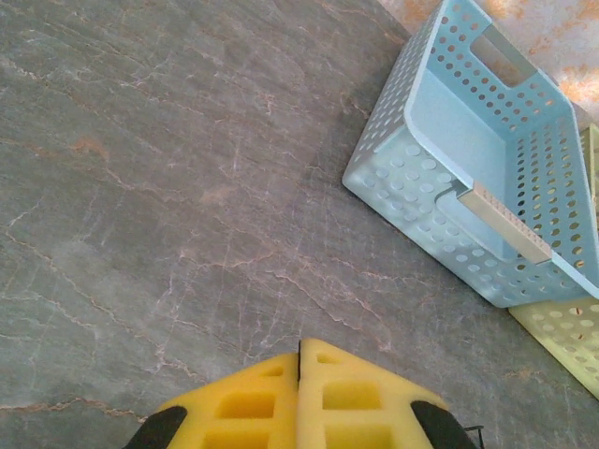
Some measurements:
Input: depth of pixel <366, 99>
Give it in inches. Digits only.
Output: 14.5
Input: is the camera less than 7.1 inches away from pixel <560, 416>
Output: nope
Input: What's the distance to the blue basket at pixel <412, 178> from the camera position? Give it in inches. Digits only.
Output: 10.1
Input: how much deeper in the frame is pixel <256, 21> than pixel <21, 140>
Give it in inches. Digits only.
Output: 5.5
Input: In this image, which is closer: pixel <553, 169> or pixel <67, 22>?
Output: pixel <67, 22>
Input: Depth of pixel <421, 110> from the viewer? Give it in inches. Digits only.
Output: 16.2
